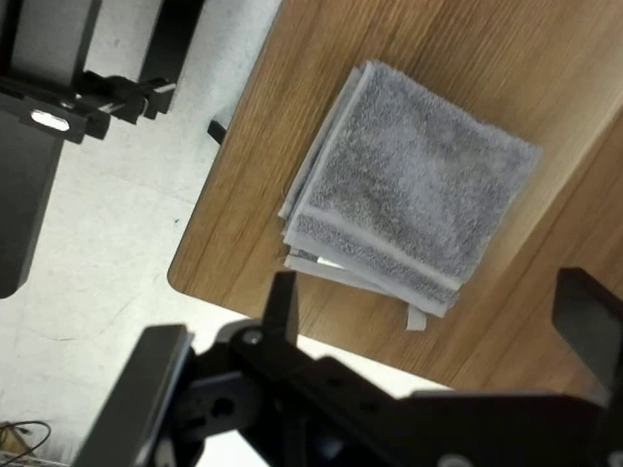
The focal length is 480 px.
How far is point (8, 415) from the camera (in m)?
1.375
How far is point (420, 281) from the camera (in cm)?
41.9
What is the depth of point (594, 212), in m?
0.431
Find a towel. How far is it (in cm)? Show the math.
Location: (413, 174)
Edges: (314, 142), (489, 237)
Size in pixels = sqrt((489 - 314)^2 + (237 - 142)^2) = 199 px
True size: about 17.1 cm
Depth = focal length * true size / size in pixels = 480 * 17.1 / 199 = 41.2 cm
